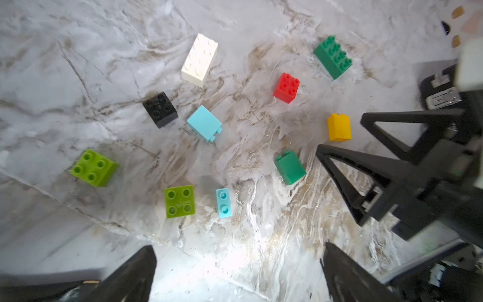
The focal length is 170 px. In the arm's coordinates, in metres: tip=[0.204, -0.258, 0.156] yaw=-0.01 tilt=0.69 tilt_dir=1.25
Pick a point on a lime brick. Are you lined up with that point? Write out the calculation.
Lime brick: pixel (180, 201)
Where the gripper would land if it went straight down: (212, 215)
Error right in the image ≈ -0.040 m
Error up in the image ≈ 0.021 m
Image right, in the arm's axes = (cos(yaw), sin(yaw)) = (cos(-0.01), sin(-0.01)) = (1.000, -0.010)
Image up, in the arm's axes = (-sin(yaw), cos(yaw)) = (0.010, 1.000)
Move = error right · image right + error up · image up = -0.040 · (1.000, -0.010) + 0.021 · (0.010, 1.000) = (-0.040, 0.021) m
Goal = tip + move = (0.204, -0.258) + (-0.040, 0.021) = (0.164, -0.237) m
Distance to move = √((-0.040)² + 0.021²) = 0.045 m
Lined up (within 0.02 m)? 0.045 ≥ 0.02, so no
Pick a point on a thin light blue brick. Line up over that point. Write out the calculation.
Thin light blue brick: pixel (224, 202)
Where the gripper would land if it went straight down: (212, 215)
Error right in the image ≈ 0.010 m
Error up in the image ≈ 0.018 m
Image right, in the arm's axes = (cos(yaw), sin(yaw)) = (cos(-0.01), sin(-0.01)) = (1.000, -0.010)
Image up, in the arm's axes = (-sin(yaw), cos(yaw)) = (0.010, 1.000)
Move = error right · image right + error up · image up = 0.010 · (1.000, -0.010) + 0.018 · (0.010, 1.000) = (0.010, 0.018) m
Goal = tip + move = (0.204, -0.258) + (0.010, 0.018) = (0.214, -0.240) m
Distance to move = √(0.010² + 0.018²) = 0.021 m
Already lined up (within 0.02 m)? 0.021 ≥ 0.02, so no
